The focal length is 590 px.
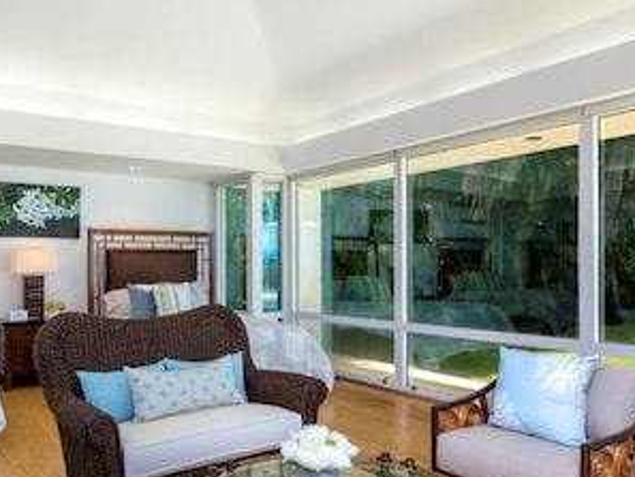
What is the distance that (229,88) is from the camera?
6170 mm

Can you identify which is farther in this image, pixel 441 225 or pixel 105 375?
pixel 441 225

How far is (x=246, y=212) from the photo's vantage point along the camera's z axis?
23.5 feet

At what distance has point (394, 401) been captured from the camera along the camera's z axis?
18.1ft

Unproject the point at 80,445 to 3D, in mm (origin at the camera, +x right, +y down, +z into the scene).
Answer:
(-1082, 944, 2486)

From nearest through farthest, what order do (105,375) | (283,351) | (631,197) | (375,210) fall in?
(105,375)
(631,197)
(283,351)
(375,210)

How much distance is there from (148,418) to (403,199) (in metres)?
3.82

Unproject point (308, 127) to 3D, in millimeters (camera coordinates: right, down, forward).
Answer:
(-138, -1232, 7030)

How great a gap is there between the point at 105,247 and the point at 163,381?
421 centimetres

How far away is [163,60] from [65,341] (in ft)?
11.0

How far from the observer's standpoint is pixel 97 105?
229 inches

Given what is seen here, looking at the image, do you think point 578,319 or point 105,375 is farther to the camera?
point 578,319

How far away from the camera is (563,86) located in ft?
14.8

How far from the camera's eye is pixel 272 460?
2.39 metres

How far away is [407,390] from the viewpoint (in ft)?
18.9

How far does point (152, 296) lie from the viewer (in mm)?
6426

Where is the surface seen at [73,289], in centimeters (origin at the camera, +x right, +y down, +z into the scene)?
(-282, 60, 651)

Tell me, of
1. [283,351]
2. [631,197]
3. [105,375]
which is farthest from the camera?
[283,351]

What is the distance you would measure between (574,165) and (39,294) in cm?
520

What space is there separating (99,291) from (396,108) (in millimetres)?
3791

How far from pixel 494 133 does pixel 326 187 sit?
2396 millimetres

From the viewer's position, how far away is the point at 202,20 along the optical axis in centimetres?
525
